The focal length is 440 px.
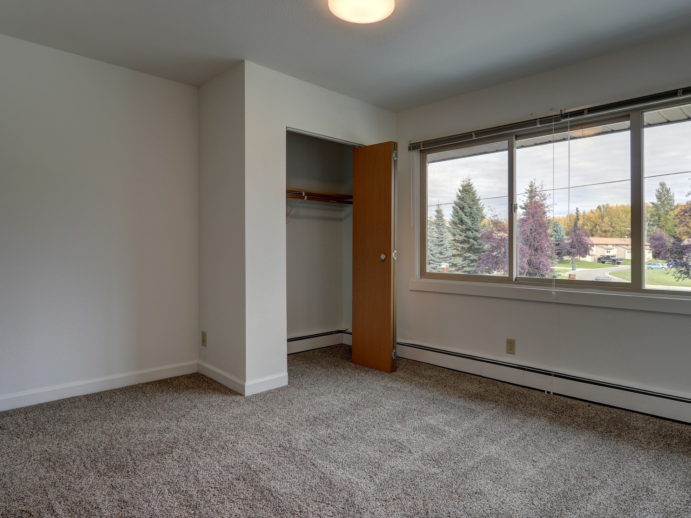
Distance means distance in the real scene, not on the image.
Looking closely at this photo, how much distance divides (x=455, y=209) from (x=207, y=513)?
2970 millimetres

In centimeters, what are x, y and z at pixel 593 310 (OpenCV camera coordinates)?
(174, 36, 297)

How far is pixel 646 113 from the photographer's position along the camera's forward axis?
9.01 ft

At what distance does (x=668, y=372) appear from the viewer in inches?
104

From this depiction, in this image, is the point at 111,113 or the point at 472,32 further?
the point at 111,113

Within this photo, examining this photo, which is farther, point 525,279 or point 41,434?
point 525,279

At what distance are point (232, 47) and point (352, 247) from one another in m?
2.14

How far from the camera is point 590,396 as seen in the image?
297 cm

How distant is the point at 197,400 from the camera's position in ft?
10.2

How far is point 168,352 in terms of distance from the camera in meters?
3.64

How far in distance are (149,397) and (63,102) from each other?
6.97 ft

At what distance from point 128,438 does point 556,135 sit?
3.44 metres

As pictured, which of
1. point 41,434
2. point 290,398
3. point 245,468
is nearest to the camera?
point 245,468

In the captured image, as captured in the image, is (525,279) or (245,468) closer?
(245,468)

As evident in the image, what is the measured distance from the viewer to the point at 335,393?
3.24 metres

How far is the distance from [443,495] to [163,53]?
10.4 ft

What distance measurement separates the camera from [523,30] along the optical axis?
8.42ft

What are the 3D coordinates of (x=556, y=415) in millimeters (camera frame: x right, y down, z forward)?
(1359, 1003, 2757)

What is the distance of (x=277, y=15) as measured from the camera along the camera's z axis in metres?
2.52

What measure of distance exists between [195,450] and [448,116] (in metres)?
3.22

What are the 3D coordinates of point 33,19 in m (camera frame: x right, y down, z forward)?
(-1.83, -1.42, 2.64)

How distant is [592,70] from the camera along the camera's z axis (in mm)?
2932

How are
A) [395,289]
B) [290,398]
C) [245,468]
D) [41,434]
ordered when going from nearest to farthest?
1. [245,468]
2. [41,434]
3. [290,398]
4. [395,289]
